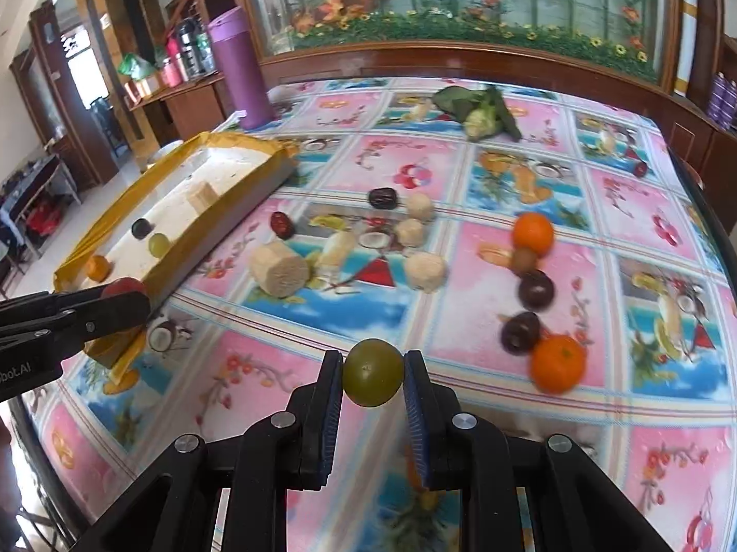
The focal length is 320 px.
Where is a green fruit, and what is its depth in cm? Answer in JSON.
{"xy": [373, 378], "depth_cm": 11.2}
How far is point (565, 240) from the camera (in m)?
0.234
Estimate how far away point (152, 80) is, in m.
1.306
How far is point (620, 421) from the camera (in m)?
0.135
